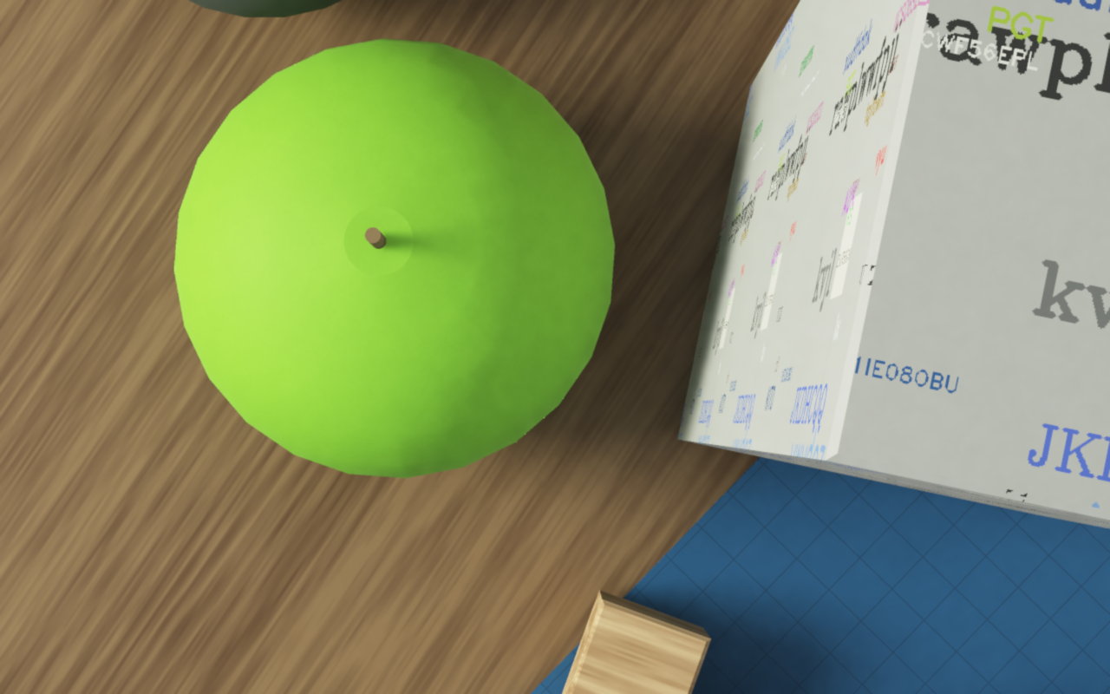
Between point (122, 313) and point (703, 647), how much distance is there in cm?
13.1

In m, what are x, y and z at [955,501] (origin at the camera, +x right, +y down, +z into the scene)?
(0.078, 0.030, 0.383)

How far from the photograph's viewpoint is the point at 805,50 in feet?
0.92

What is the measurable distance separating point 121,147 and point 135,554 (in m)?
0.08

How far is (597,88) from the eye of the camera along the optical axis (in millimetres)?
389

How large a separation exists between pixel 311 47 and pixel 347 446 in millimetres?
97

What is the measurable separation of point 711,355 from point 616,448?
5.3 centimetres

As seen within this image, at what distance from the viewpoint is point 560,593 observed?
1.264 ft

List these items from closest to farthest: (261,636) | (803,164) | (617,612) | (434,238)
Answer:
(803,164), (434,238), (617,612), (261,636)

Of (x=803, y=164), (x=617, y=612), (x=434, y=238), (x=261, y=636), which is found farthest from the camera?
(x=261, y=636)

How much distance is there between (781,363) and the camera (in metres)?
0.23

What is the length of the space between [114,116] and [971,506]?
185mm

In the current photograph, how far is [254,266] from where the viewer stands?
320mm

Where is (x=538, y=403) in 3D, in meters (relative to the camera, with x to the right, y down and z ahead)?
(-0.003, 0.010, 0.337)

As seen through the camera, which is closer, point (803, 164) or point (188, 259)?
point (803, 164)

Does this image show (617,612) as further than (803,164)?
Yes

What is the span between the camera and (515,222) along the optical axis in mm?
321

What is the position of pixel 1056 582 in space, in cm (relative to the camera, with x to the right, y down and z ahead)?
(9.8, 4.6, 38.3)

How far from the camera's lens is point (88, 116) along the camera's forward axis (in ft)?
1.28

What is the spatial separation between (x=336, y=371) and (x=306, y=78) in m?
0.05

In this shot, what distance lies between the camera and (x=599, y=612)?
0.36m

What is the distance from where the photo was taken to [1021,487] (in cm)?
17.2

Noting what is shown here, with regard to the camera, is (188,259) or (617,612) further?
(617,612)
